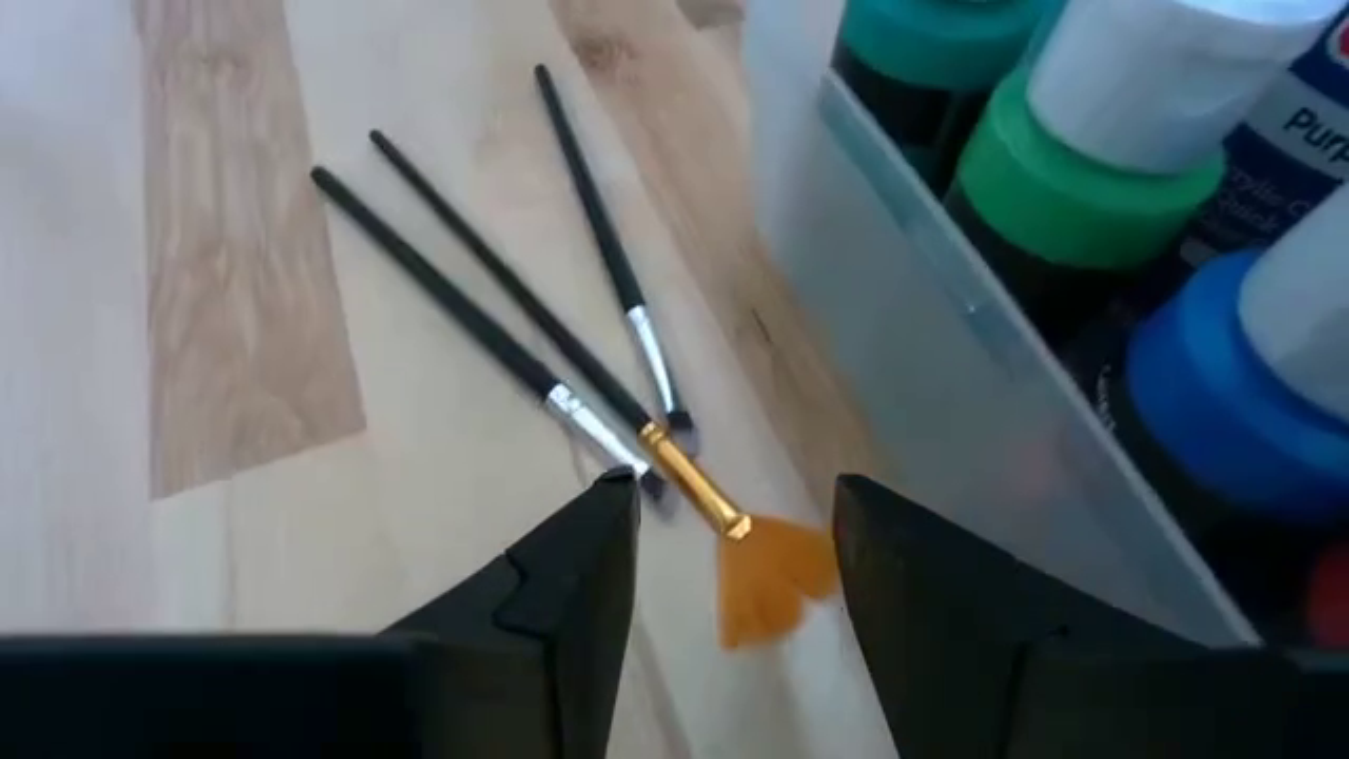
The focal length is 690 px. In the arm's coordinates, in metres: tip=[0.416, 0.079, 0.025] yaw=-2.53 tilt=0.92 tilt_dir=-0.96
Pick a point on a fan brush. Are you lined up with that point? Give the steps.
Fan brush: at (743, 553)
Spot straight below the gripper: (725, 572)
Offset right in the picture ≈ 0.004 m
Offset up in the picture ≈ 0.004 m
Picture right, in the arm's axes = (cos(yaw), sin(yaw)) = (cos(-2.53), sin(-2.53)) = (-0.819, -0.574)
Picture up, in the arm's axes = (-sin(yaw), cos(yaw)) = (0.574, -0.819)
Move = offset right · picture right + offset up · picture up = 0.004 · (-0.819, -0.574) + 0.004 · (0.574, -0.819) = (-0.001, -0.006) m
New position = tip + move = (0.416, 0.079) + (-0.001, -0.006) = (0.415, 0.073) m
Length of the move = √((-0.001)² + (-0.006)²) = 0.006 m
Lined up (within 0.02 m)? 0.006 < 0.02, so yes
